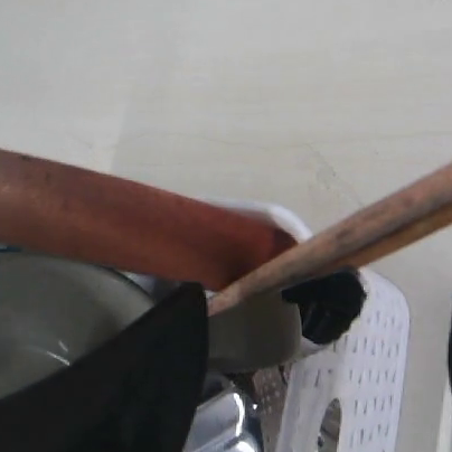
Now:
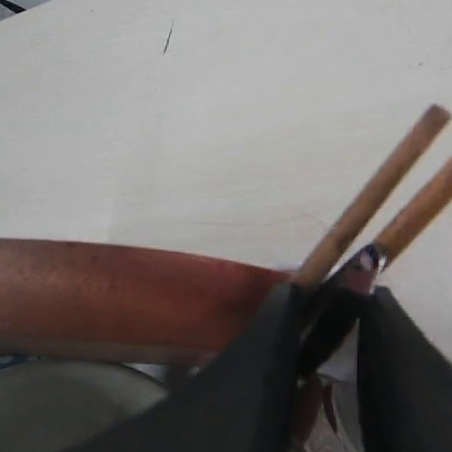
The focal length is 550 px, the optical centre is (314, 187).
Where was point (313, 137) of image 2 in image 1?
[325, 63]
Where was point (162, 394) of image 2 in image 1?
[148, 304]
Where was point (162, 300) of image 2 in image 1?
[113, 224]
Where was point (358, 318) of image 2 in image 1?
on the gripper
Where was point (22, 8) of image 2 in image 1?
out of view
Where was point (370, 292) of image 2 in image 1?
on the gripper
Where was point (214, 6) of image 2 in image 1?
out of view
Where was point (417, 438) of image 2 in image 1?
on the gripper
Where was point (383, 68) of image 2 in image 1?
out of view
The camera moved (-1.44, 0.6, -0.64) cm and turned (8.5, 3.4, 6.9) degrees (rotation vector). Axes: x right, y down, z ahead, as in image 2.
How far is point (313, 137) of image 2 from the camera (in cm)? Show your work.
Same point in image 1: (325, 63)
Lens distortion: small
Without the rotation = (325, 63) rotated by (-8.5, -3.4, -6.9) degrees = (283, 148)
Shift in x = 283 - 313 = -30 px
Pixels from centre = 283 - 314 = -31 px
Depth = (focal length · move right - pixels from centre · move ahead) / shift = (550 · (-1.44) - (-31) · (-0.64)) / (-30) = (-792 - 19.84) / (-30) = -811.84 / (-30) = 27.1 cm
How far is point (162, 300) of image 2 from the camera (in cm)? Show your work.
Same point in image 1: (113, 224)
Lens distortion: small
Without the rotation = (113, 224) rotated by (-8.5, -3.4, -6.9) degrees = (81, 337)
Shift in x = 81 - 162 = -81 px
Pixels from centre = 81 - 314 = -233 px
Depth = (focal length · move right - pixels from centre · move ahead) / shift = (550 · (-1.44) - (-233) · (-0.64)) / (-81) = (-792 - 149.12) / (-81) = -941.12 / (-81) = 11.6 cm
